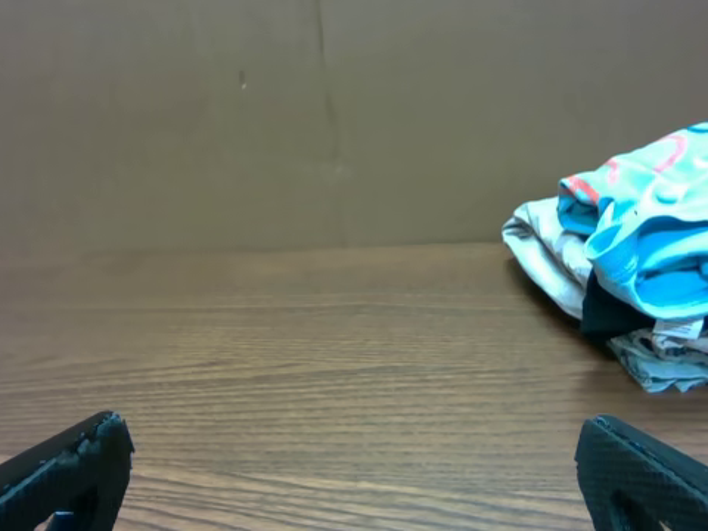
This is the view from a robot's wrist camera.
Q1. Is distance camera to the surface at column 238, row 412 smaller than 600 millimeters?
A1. yes

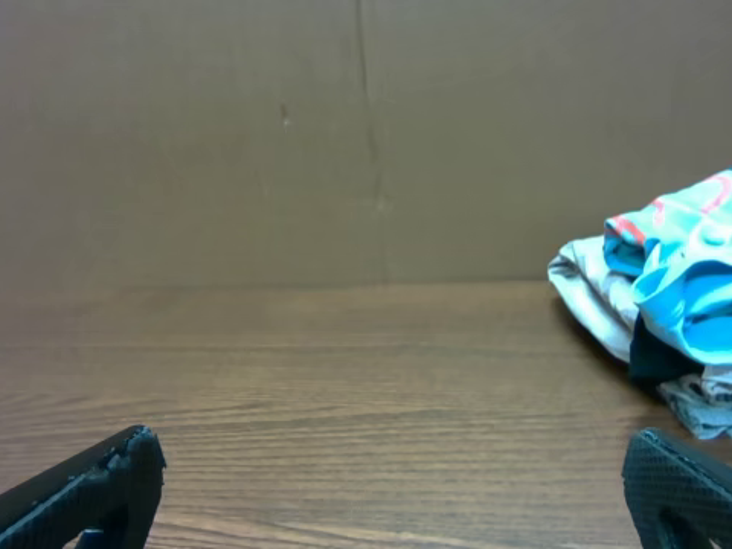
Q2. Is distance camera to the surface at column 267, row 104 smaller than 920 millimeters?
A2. yes

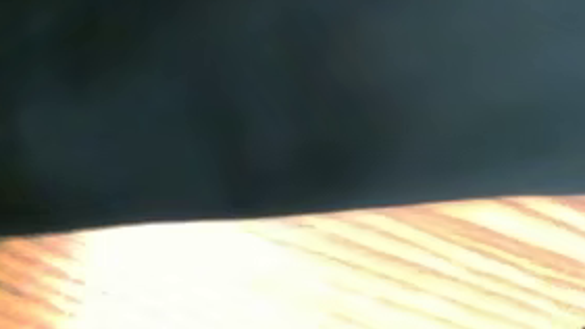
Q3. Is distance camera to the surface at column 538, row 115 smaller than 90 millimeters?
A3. no

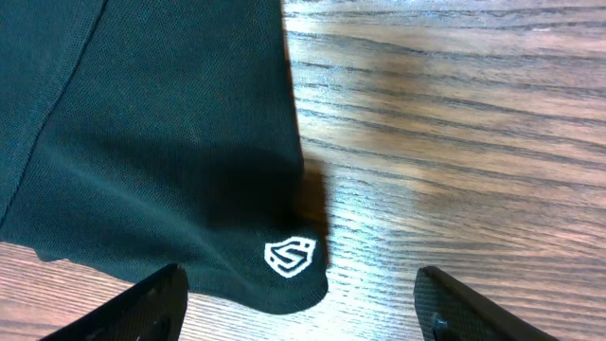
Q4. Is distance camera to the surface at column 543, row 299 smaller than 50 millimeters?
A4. no

